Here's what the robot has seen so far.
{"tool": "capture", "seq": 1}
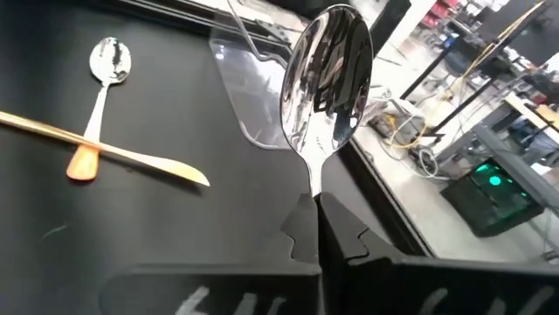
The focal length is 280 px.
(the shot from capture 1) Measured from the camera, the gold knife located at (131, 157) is 238 millimetres away.
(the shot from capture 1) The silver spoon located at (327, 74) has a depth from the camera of 108 millimetres.
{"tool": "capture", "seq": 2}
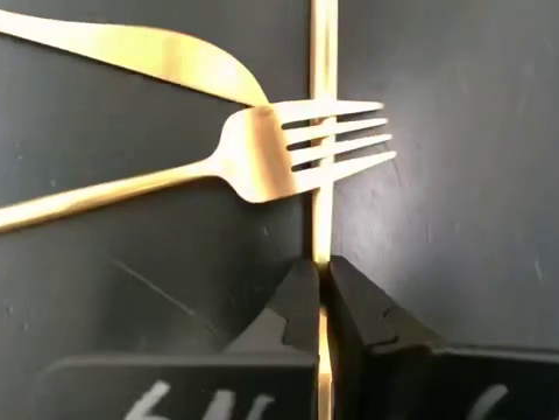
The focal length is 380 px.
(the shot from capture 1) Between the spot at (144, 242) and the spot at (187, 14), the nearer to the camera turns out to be the spot at (144, 242).
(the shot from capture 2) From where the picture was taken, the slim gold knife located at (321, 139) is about 101 millimetres away.
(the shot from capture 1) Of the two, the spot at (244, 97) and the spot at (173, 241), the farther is the spot at (244, 97).
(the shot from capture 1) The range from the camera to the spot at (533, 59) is 2030 millimetres.
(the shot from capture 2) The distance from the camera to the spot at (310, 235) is 102 millimetres.
